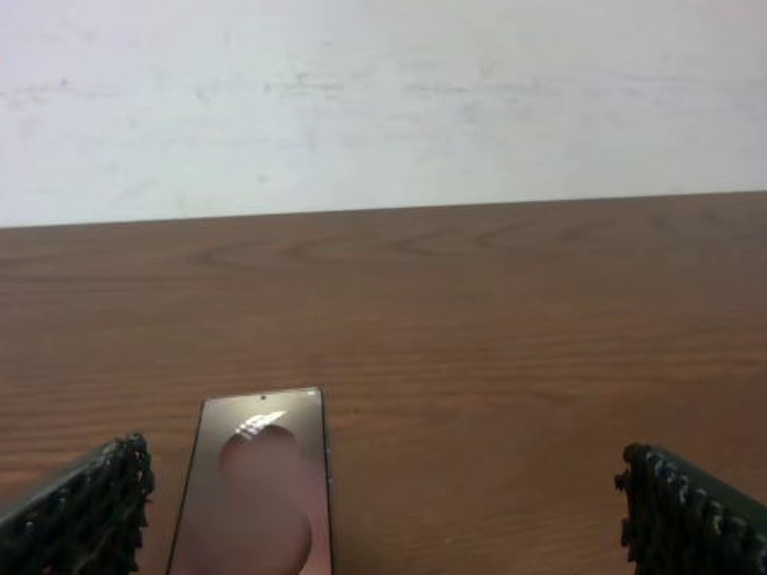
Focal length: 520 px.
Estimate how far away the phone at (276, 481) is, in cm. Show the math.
Real span ~ 7.7 cm
Opposite edges: (187, 481), (328, 481)
Apparent span = 328 - 187 = 141 px
Distance from the camera = focal length * real span / apparent span = 520 * 7.7 / 141 = 28.4 cm
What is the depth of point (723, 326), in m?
0.45
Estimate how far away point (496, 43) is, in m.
0.57
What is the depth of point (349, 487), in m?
0.29
